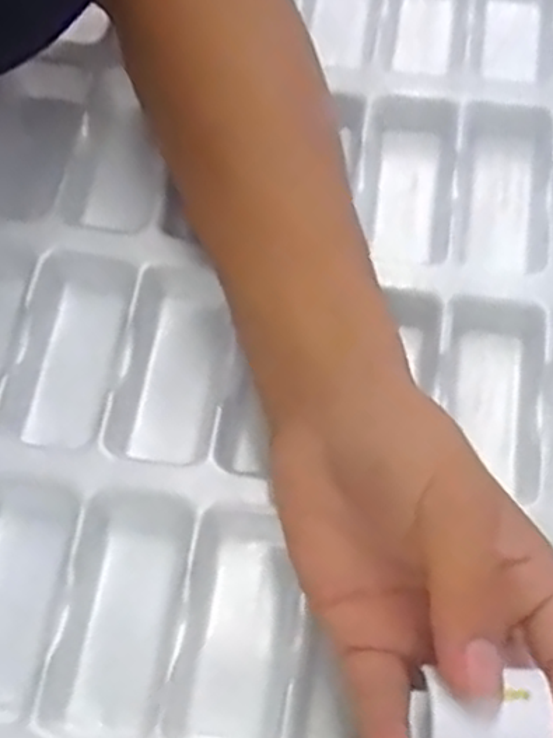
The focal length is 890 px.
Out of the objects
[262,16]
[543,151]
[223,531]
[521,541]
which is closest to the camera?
[521,541]

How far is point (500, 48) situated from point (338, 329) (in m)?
0.22

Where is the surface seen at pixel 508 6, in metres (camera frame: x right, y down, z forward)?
(0.119, -0.181, 0.482)

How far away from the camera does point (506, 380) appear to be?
1.242 ft

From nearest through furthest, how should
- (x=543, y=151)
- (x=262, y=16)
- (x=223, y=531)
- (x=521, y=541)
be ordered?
(x=521, y=541) → (x=223, y=531) → (x=262, y=16) → (x=543, y=151)

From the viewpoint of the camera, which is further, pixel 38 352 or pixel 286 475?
pixel 38 352

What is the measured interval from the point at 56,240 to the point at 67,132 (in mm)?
63

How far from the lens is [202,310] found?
39.5cm

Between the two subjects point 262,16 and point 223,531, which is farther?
point 262,16

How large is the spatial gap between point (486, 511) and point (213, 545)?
0.12 metres

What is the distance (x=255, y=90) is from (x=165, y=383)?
4.72 inches

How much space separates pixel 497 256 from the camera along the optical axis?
0.41 meters

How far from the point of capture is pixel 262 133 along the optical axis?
36.3 cm

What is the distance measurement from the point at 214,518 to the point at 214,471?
0.76 inches

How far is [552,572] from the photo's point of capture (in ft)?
0.93

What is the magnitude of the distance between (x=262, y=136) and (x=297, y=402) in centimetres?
11.1

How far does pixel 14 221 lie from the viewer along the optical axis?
40.9 cm

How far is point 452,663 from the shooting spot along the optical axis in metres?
0.23

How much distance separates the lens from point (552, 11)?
466 millimetres

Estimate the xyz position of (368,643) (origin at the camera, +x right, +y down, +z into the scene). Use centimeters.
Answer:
(3.1, 9.2, 28.6)

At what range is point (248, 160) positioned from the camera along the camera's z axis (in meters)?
0.36

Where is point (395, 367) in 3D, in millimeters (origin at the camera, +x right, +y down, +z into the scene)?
(41, 0, 307)

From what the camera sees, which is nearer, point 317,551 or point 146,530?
point 317,551
